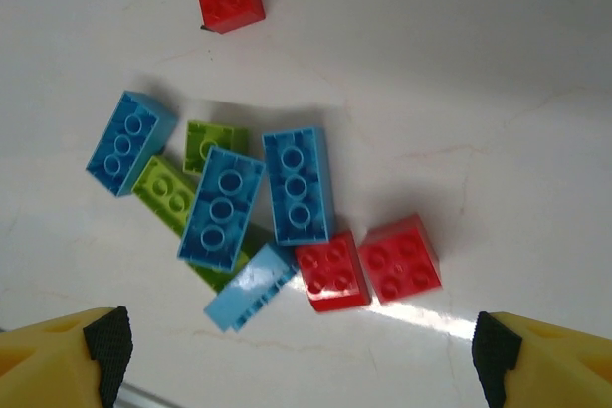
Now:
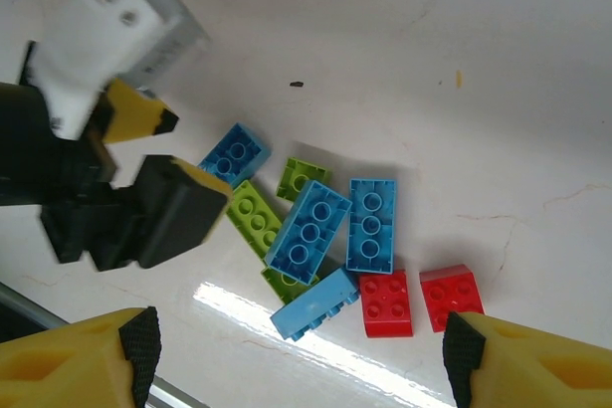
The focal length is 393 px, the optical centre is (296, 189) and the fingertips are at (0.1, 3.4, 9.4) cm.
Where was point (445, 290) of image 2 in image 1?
[387, 254]
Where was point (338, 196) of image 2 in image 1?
[248, 160]
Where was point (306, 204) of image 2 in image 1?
[208, 177]
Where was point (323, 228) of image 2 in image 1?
[241, 199]
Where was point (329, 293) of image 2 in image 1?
[260, 274]
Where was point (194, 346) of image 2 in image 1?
[145, 344]
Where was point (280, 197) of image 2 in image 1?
[189, 171]
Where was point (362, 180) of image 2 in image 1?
[276, 134]
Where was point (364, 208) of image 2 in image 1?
[284, 167]
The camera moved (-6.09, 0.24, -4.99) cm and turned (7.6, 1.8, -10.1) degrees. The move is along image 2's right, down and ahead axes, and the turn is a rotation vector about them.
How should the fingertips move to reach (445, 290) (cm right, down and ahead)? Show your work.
In image 1: (387, 254)
Lens distortion: small
Without the rotation = (387, 254) rotated by (-7.6, -1.8, 10.1) degrees = (359, 323)
Disparity in x = 359 - 445 = -86 px
Pixels from centre = 359 - 296 = 63 px
Depth = (focal length * move right - pixels from centre * move ahead) / disparity = (393 * (-6.09) - 63 * (-4.99)) / (-86) = (-2393.37 - (-314.37)) / (-86) = -2079 / (-86) = 24.2 cm
Right of the camera = (x - centre x) * depth / focal length = (445 - 296) * 24.2 / 393 = 9.2 cm
Down from the camera = (y - centre y) * depth / focal length = (290 - 189) * 24.2 / 393 = 6.2 cm
Offset = (right, down, depth) - fingertips = (9.2, 6.2, 24.2) - (0.1, 3.4, 9.4) = (9.1, 2.8, 14.8) cm
Would the fingertips close on that exact spot? no
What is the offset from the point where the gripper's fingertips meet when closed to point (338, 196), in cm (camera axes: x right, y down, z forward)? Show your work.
In image 1: (248, 160)
Lens distortion: small
Without the rotation = (248, 160) rotated by (-7.6, -1.8, 10.1) degrees = (237, 203)
Disparity in x = 237 - 338 = -101 px
Pixels from centre = 237 - 296 = -59 px
Depth = (focal length * move right - pixels from centre * move ahead) / disparity = (393 * (-6.09) - (-59) * (-4.99)) / (-101) = (-2393.37 - 294.41) / (-101) = -2687.78 / (-101) = 26.6 cm
Right of the camera = (x - centre x) * depth / focal length = (338 - 296) * 26.6 / 393 = 2.8 cm
Down from the camera = (y - centre y) * depth / focal length = (196 - 189) * 26.6 / 393 = 0.5 cm
Offset = (right, down, depth) - fingertips = (2.8, 0.5, 26.6) - (0.1, 3.4, 9.4) = (2.7, -2.9, 17.2) cm
Would the fingertips close on that exact spot? no
